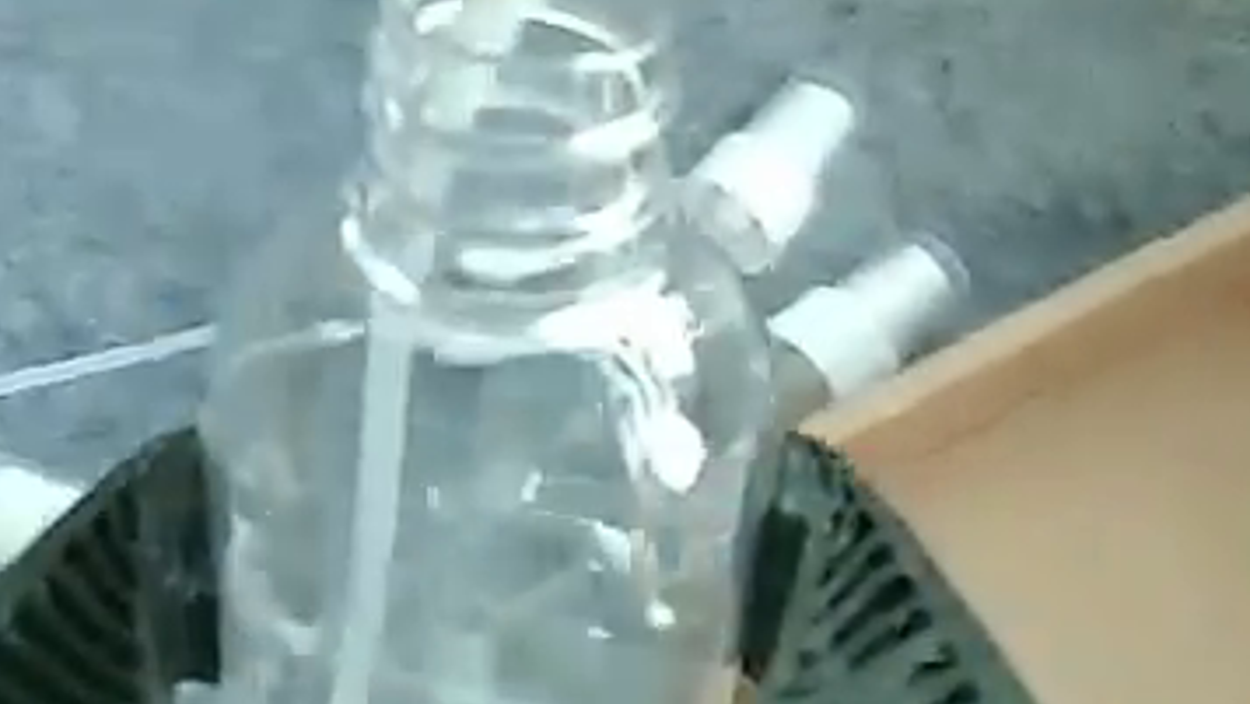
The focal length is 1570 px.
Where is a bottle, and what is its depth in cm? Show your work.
Location: (484, 415)
Opposite edges: (218, 486), (747, 486)
Size in the image = 747 - 218 = 529 px
Real size ~ 4.2 cm
Depth = focal length * real size / size in the image = 1570 * 4.2 / 529 = 12.5 cm
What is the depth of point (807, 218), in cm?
30.6
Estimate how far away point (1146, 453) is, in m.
0.286
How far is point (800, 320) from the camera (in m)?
0.273
